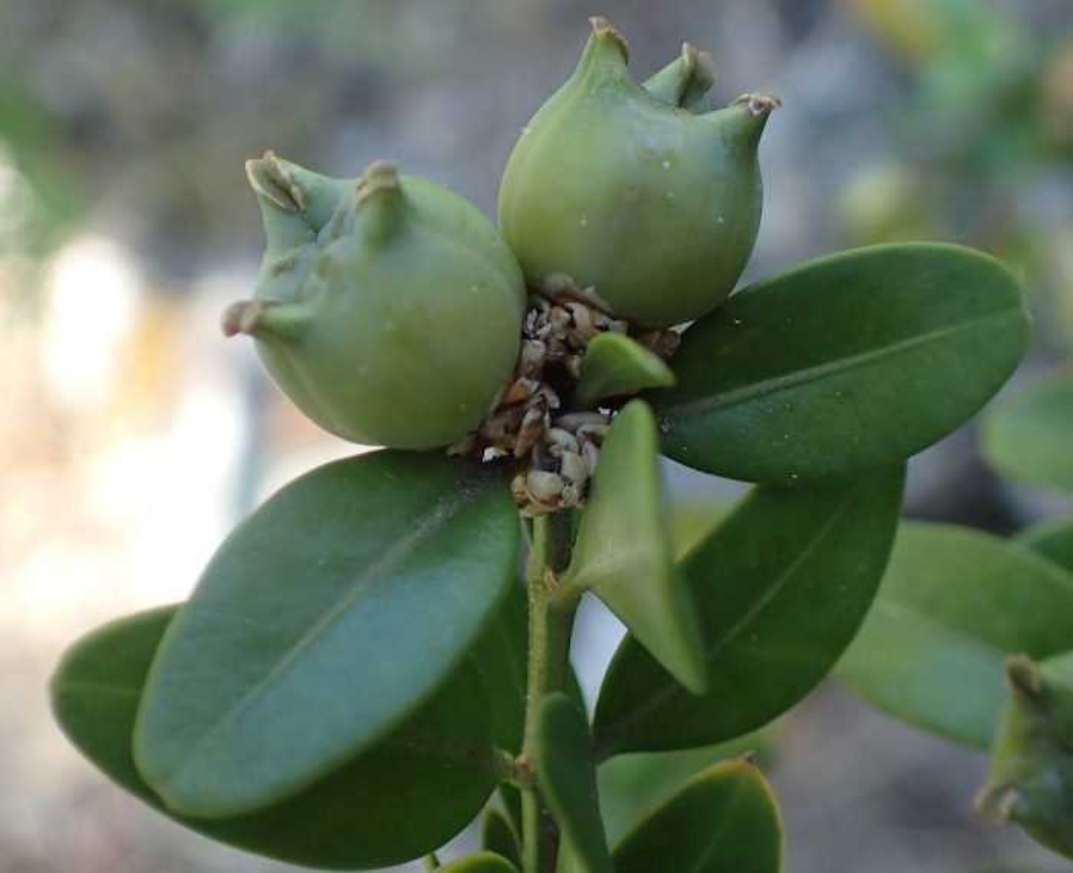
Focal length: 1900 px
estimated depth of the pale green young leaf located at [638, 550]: 4.9 cm
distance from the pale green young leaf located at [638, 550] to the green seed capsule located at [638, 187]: 1.2 cm
